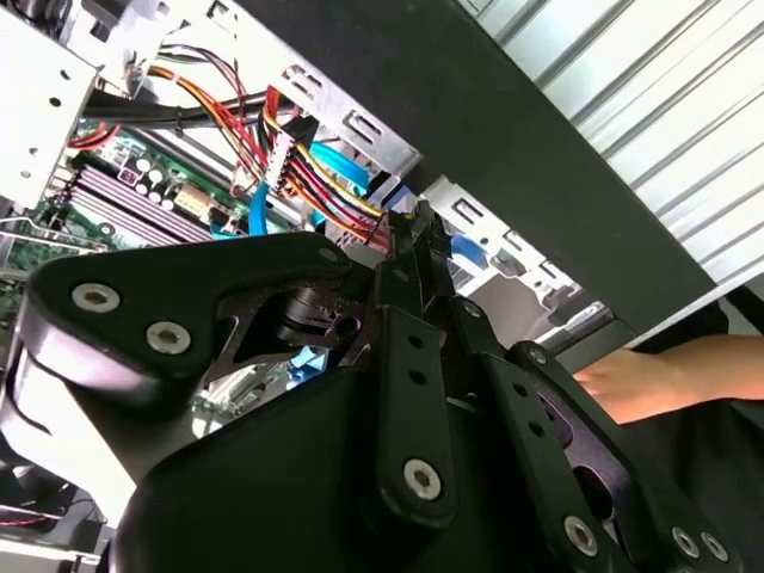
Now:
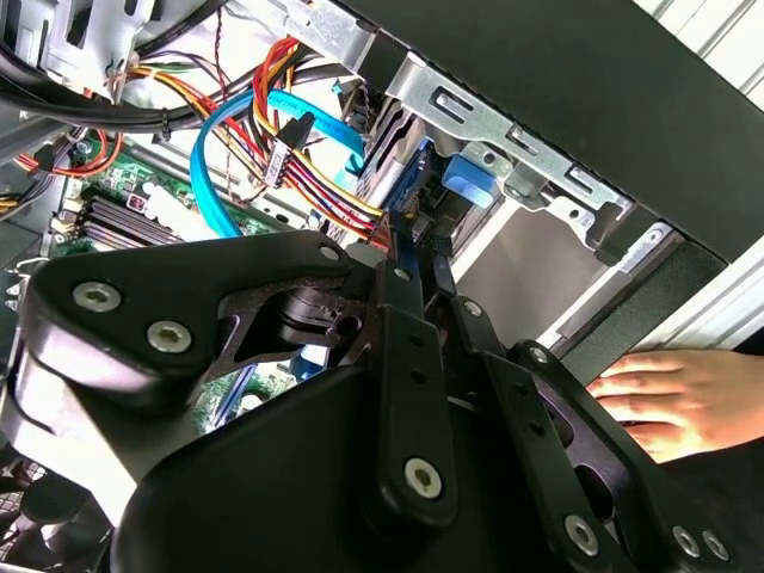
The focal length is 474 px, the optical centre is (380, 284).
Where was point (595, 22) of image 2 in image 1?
[583, 177]
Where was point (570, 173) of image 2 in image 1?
[542, 264]
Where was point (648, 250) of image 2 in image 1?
[586, 317]
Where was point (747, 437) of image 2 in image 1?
[628, 420]
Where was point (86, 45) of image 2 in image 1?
[110, 40]
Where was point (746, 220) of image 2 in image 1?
[656, 310]
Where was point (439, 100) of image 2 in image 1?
[458, 206]
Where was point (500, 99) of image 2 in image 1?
[504, 216]
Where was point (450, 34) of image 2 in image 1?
[478, 169]
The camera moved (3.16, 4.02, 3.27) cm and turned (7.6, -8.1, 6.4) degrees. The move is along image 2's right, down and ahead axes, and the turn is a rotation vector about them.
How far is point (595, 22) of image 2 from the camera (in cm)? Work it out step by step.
Match in image 1: (583, 177)
Lens distortion: small
Corrected for the turn = (583, 177) rotated by (-7.6, 8.1, -6.4) degrees = (651, 210)
Disparity in y = 210 - 22 = 188 px
Pixels from centre = 210 - 284 = -74 px
Depth = (focal length * move down - pixels from centre * move ahead) / disparity = (474 * 4.02 - (-74) * 3.27) / 188 = (1905.48 - (-241.98)) / 188 = 2147.46 / 188 = 11.4 cm
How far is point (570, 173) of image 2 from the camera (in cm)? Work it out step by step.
Match in image 1: (542, 264)
Lens distortion: small
Corrected for the turn = (542, 264) rotated by (-7.6, 8.1, -6.4) degrees = (621, 305)
Disparity in y = 305 - 173 = 132 px
Pixels from centre = 305 - 284 = 21 px
Depth = (focal length * move down - pixels from centre * move ahead) / disparity = (474 * 4.02 - 21 * 3.27) / 132 = (1905.48 - 68.67) / 132 = 1836.81 / 132 = 13.9 cm
